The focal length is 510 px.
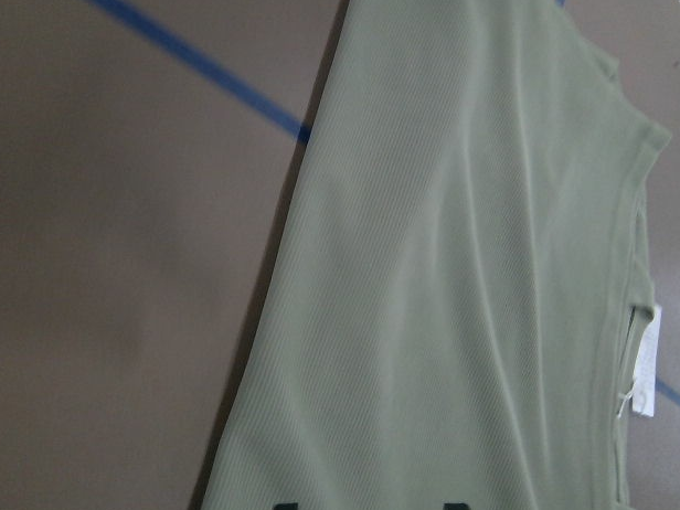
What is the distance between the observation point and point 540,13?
1.310 feet

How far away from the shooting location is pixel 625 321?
0.438 meters

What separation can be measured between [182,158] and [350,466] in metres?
0.177

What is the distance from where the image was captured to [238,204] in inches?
9.51

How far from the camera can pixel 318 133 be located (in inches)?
10.58

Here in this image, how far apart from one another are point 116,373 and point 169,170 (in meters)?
0.088

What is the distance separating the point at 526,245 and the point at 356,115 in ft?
0.546

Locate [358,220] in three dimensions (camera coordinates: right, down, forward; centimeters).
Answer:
(1.0, -1.9, 27.6)

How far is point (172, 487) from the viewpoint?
21.7 centimetres

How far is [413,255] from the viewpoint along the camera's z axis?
0.982 ft

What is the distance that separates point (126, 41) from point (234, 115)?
54 mm

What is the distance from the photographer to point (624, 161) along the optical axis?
0.462m

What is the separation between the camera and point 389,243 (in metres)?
0.287

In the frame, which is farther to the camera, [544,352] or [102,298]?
[544,352]

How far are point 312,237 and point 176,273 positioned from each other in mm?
72

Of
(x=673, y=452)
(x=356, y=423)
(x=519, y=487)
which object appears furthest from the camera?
(x=673, y=452)

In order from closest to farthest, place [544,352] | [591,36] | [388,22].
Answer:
[388,22] < [544,352] < [591,36]

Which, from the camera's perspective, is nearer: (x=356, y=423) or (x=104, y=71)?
(x=104, y=71)

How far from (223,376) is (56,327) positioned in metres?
0.073

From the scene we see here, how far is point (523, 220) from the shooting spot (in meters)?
0.368

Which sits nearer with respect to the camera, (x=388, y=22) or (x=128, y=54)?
(x=128, y=54)

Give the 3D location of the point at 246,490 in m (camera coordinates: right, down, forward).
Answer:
(-0.043, 0.109, 0.236)

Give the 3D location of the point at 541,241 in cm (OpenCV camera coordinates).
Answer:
(14.9, -1.0, 38.2)
